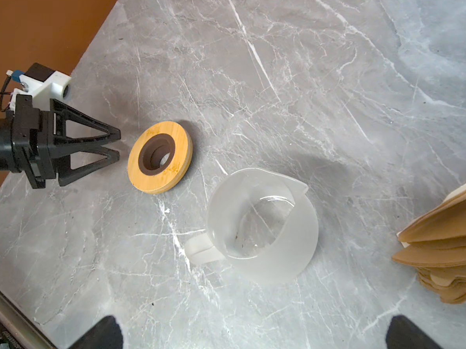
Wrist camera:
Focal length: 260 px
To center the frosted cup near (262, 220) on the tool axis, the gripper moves 0.9 centimetres right and 9.2 centimetres down.
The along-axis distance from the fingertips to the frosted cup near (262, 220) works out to 19.2 centimetres.
